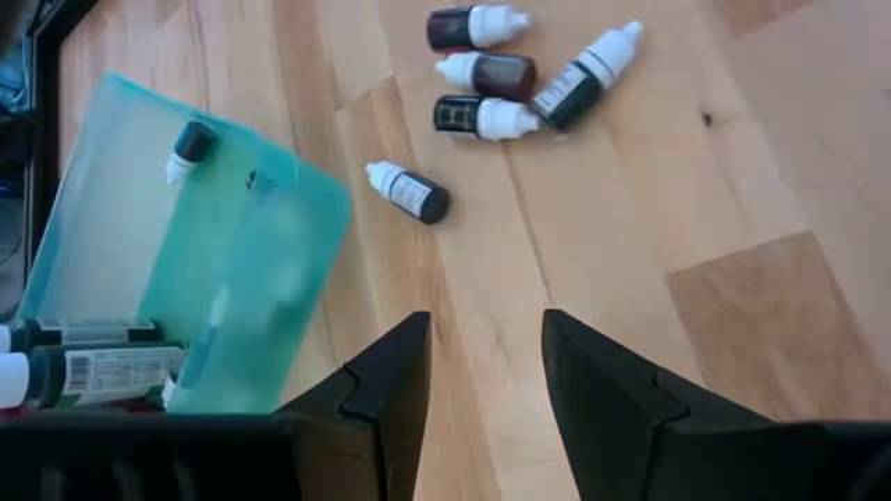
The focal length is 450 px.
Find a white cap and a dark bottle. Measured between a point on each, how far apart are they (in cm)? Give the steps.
White cap: at (506, 118), depth ~ 19.0 cm
Dark bottle: at (404, 187), depth ~ 20.8 cm
Gap in the image plane ~ 5.1 cm
Depth gap = 20.8 - 19.0 = 1.8 cm
Straight-line distance = sqrt(gap in the image plane**2 + depth gap**2) = sqrt(5.1**2 + 1.8**2) = 5.4 cm
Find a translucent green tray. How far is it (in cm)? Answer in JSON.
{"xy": [153, 244], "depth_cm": 33.6}
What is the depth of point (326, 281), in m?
0.249
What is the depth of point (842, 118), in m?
0.145
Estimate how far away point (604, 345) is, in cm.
8.4
